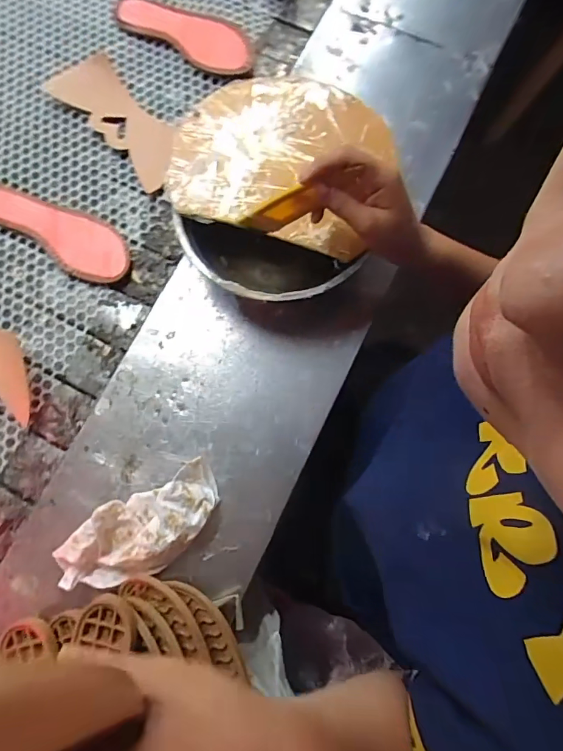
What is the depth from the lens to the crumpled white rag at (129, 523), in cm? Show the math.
Opposite edges: (58, 582), (218, 501)
Physical span parallel to the image plane ≈ 18.0 cm
Span in pixels = √((218 − 58)² + (582 − 501)²) = 179 px
Focal length ≈ 430 px
Distance from the camera = focal length × physical span / span in pixels = 430 × 18.0 / 179 = 43.2 cm
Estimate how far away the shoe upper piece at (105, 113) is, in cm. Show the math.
Opposite edges: (53, 76), (163, 185)
Physical span parallel to the image plane ≈ 21.1 cm
Span in pixels = √((163 − 53)² + (185 − 76)²) = 155 px
Distance from the camera = focal length × physical span / span in pixels = 430 × 21.1 / 155 = 58.5 cm
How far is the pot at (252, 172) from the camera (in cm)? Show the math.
Opposite edges: (168, 167), (398, 167)
Physical span parallel to the image plane ≈ 26.4 cm
Span in pixels = 398 − 168 = 230 px
Distance from the camera = focal length × physical span / span in pixels = 430 × 26.4 / 230 = 49.4 cm
